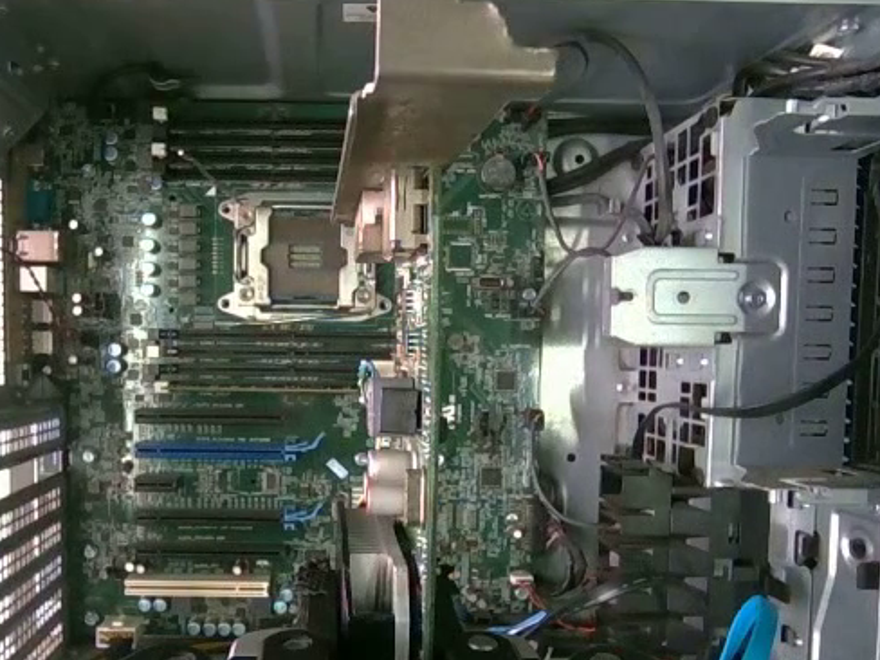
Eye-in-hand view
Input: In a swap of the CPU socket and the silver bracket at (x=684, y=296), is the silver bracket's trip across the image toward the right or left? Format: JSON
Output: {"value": "left"}
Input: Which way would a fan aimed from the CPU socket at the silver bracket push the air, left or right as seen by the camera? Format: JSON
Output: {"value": "right"}
